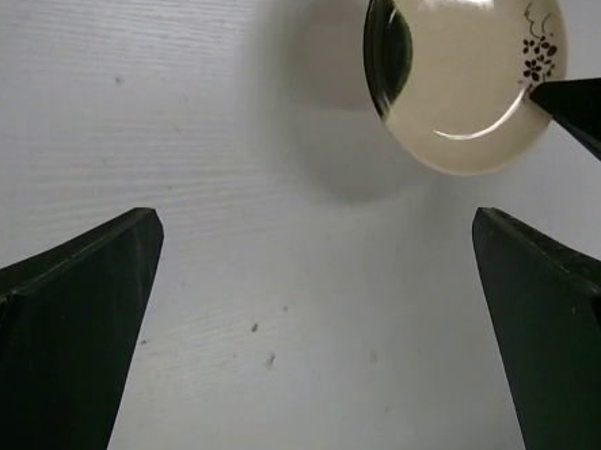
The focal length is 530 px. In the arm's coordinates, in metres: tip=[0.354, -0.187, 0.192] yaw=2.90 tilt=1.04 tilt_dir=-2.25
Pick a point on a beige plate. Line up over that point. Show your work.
Beige plate: pixel (464, 31)
Going straight down, the gripper lands at: (136, 193)
Error right in the image: about 0.183 m
Error up in the image: about 0.099 m
Image right, in the arm's axes = (cos(yaw), sin(yaw)) = (cos(2.90), sin(2.90)) = (-0.971, 0.239)
Image up, in the arm's axes = (-sin(yaw), cos(yaw)) = (-0.239, -0.971)
Move = error right * image right + error up * image up = 0.183 * (-0.971, 0.239) + 0.099 * (-0.239, -0.971) = (-0.201, -0.052) m
Target = tip + move = (0.354, -0.187) + (-0.201, -0.052) = (0.153, -0.239) m
Length of the move = sqrt((-0.201)^2 + (-0.052)^2) = 0.208 m
Lined up already (within 0.02 m)? 0.208 >= 0.02, so no
